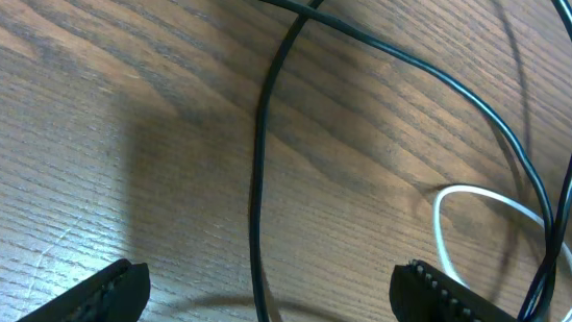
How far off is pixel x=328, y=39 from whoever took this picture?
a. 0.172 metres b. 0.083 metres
a. 0.172 metres
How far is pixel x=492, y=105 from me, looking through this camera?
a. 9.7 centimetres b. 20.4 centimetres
b. 20.4 centimetres
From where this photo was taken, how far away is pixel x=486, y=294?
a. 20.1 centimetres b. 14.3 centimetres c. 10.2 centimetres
a. 20.1 centimetres
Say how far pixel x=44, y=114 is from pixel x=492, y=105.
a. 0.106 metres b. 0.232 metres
b. 0.232 metres
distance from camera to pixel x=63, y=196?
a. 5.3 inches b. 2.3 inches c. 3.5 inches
a. 5.3 inches
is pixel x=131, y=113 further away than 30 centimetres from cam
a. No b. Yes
a. No
